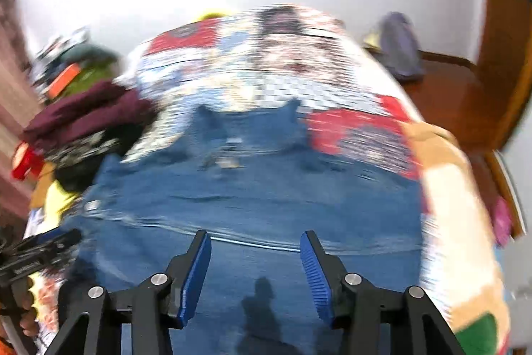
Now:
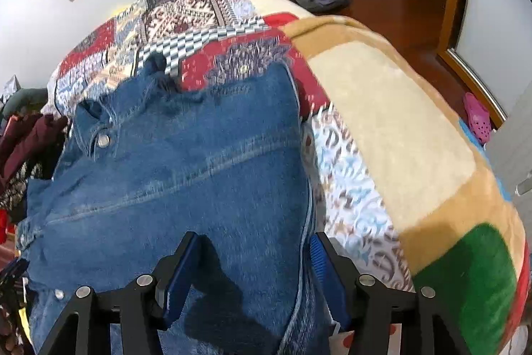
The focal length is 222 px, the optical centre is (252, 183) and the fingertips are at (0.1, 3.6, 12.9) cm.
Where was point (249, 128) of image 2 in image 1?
[390, 225]
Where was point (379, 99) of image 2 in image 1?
[462, 223]
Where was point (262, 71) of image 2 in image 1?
[391, 165]
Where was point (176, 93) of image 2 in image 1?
[310, 148]
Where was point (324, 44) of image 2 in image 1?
[434, 159]
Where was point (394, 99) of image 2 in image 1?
[468, 223]
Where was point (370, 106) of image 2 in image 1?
[456, 226]
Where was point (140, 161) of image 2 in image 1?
[276, 206]
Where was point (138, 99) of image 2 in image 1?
[279, 140]
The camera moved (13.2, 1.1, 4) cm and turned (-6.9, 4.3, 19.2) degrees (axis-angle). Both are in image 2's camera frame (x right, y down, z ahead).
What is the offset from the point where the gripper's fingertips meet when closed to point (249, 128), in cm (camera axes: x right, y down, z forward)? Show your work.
Same point in image 1: (390, 225)
Lens distortion: too large to triangulate
Depth by eye ≈ 15.8 cm
Right of the camera = (x - centre x) · depth / focal length = (249 - 252) · 15.8 / 222 = -0.2 cm
Down from the camera = (y - centre y) · depth / focal length = (128 - 183) · 15.8 / 222 = -3.9 cm
From the fingertips = (right, down, depth) - fingertips = (-0.2, -3.9, 15.8) - (0.1, 3.6, 12.9) = (-0.3, -7.5, 2.9) cm
Is that point where the fingertips would close? no
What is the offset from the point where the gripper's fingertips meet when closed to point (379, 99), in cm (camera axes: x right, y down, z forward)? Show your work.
Same point in image 1: (462, 223)
Lens distortion: too large to triangulate
Depth by eye ≈ 15.7 cm
Right of the camera ≈ 10.9 cm
Down from the camera ≈ -7.2 cm
From the fingertips = (right, down, depth) - fingertips = (10.9, -7.2, 15.7) - (0.1, 3.6, 12.9) = (10.8, -10.8, 2.8) cm
Is that point where the fingertips would close? no
